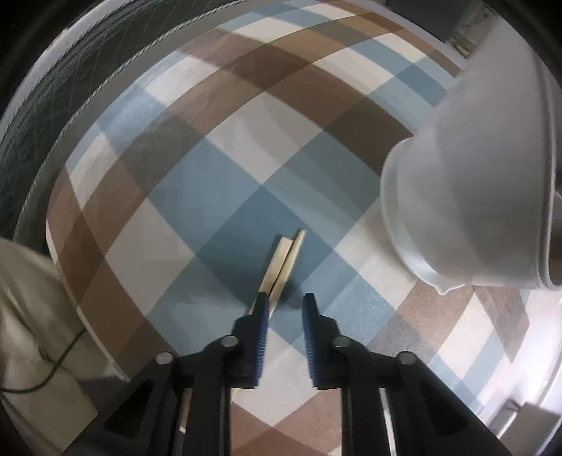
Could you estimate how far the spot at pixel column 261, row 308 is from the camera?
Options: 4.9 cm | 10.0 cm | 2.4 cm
10.0 cm
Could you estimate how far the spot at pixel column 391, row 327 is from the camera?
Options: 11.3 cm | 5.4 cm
11.3 cm
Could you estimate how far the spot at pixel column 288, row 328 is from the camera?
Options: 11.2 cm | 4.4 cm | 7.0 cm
11.2 cm
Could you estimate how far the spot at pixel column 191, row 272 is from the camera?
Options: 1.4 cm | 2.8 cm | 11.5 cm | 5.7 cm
11.5 cm
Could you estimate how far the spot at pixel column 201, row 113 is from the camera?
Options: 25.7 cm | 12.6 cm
12.6 cm
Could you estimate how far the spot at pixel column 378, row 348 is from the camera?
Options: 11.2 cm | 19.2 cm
11.2 cm
